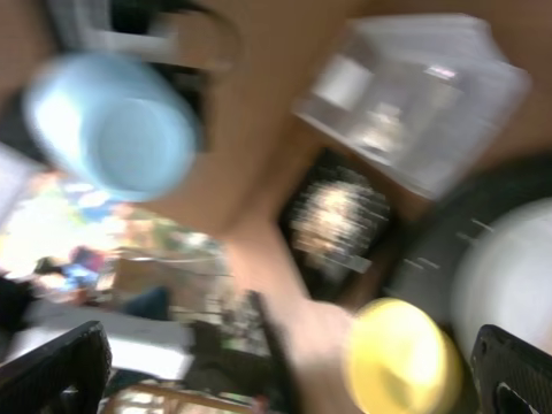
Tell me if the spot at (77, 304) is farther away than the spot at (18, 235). no
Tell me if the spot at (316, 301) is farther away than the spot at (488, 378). yes
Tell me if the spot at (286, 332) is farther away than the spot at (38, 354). yes
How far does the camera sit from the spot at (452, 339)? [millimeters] 381
